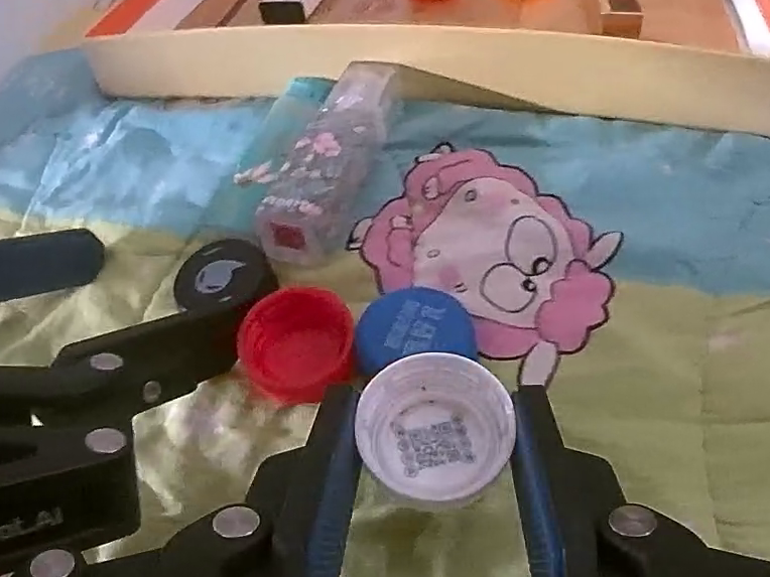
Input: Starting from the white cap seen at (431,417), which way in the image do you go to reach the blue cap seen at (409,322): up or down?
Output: up
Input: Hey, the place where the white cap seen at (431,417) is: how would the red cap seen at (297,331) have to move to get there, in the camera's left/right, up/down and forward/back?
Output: right: 0.035 metres; down: 0.010 metres; back: 0.042 metres
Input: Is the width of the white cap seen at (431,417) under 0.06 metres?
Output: yes
